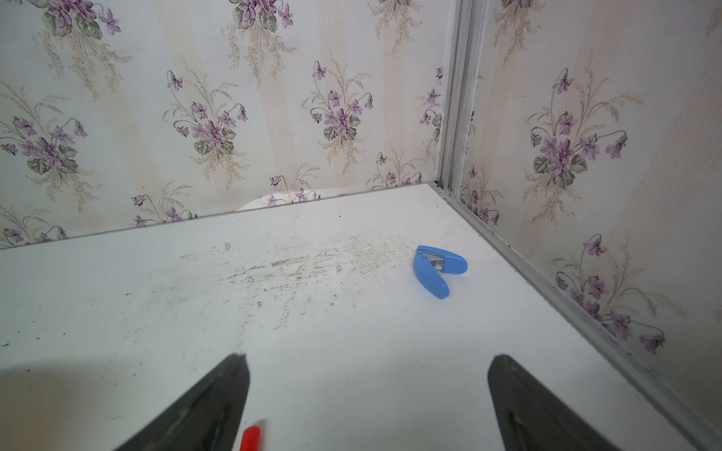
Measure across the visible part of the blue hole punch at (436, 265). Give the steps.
Actual size ≈ 4.9 cm
Edge pixels: (422, 285), (447, 251)
Size in pixels = sqrt((447 - 422)^2 + (285 - 251)^2) = 42 px
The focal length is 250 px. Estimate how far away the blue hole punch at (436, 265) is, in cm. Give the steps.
Depth = focal length * actual size / size in pixels = 250 * 4.9 / 42 = 29.2 cm
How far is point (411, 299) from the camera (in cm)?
27.9
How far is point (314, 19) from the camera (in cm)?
39.5
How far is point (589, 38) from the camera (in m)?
0.270
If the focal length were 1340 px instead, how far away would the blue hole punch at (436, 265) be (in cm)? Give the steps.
Depth = focal length * actual size / size in pixels = 1340 * 4.9 / 42 = 156.3 cm
